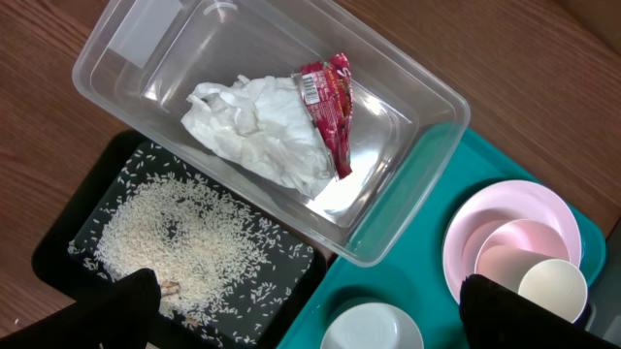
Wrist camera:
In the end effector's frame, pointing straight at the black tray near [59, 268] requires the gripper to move down.
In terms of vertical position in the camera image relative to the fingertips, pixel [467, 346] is further down.
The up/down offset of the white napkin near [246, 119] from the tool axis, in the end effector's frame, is 0.9 inches down.
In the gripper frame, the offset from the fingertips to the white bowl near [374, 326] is 3.1 inches right, 10.7 inches down and 7.9 inches forward.
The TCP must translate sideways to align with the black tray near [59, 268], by 11.3 inches left.
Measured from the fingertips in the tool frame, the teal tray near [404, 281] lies 4.6 inches right, 8.9 inches down and 9.1 inches forward.
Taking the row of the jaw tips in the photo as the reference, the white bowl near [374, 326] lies below it.
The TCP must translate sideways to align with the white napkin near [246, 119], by 2.8 inches left.
